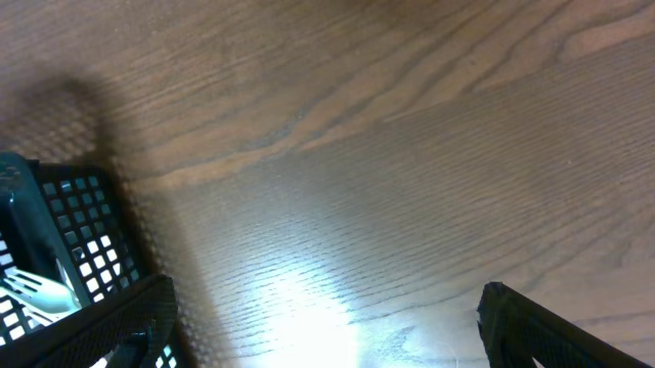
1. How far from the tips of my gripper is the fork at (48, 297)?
around 0.312 meters
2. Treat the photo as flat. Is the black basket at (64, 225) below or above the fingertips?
above
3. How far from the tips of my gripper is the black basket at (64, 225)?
around 0.222 meters
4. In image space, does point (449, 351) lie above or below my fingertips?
below
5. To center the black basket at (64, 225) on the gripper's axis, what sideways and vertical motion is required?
left by 0.179 meters, down by 0.050 meters
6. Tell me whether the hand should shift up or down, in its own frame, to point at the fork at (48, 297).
down
